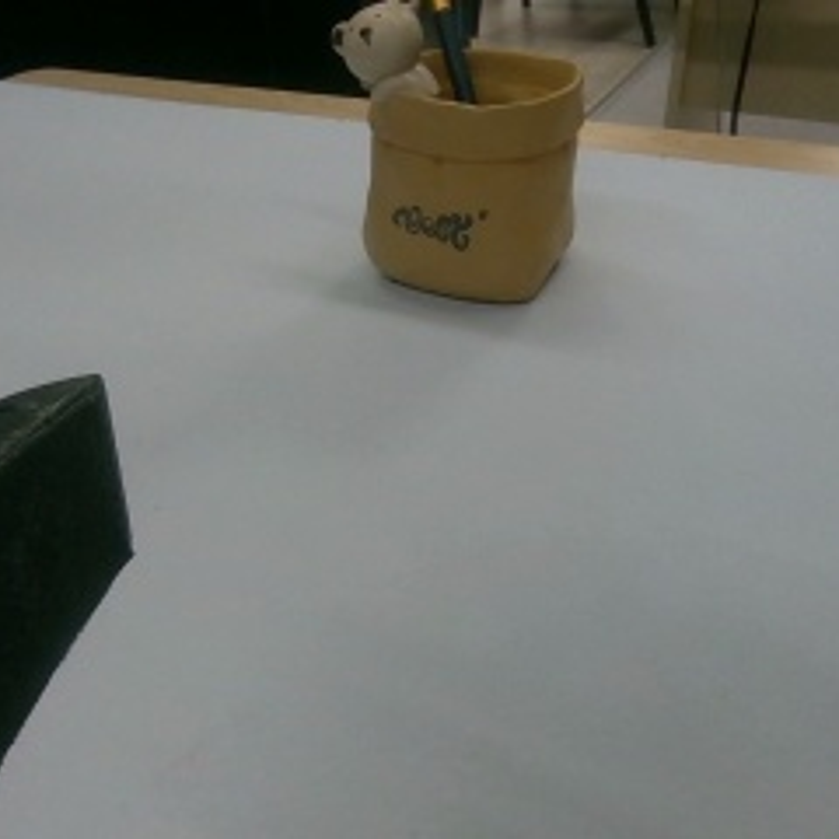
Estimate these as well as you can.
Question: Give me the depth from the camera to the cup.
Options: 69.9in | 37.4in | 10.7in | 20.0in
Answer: 10.7in

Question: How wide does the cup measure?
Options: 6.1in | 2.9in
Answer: 2.9in

